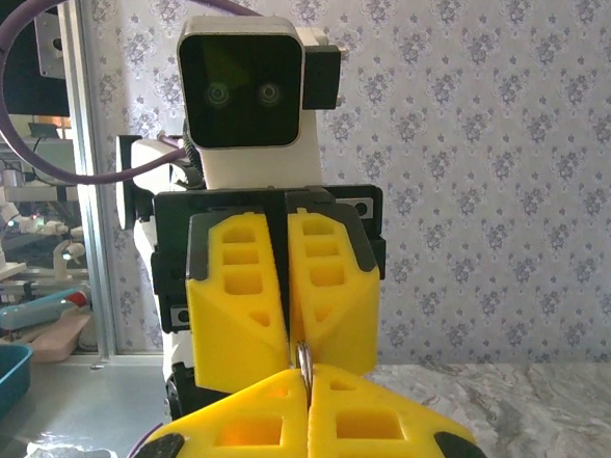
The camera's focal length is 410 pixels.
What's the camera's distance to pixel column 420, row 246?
74.9 cm

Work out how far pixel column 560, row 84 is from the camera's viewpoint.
70.2 cm

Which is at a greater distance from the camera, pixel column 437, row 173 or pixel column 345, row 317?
pixel column 437, row 173

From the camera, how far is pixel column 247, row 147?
16.3 cm

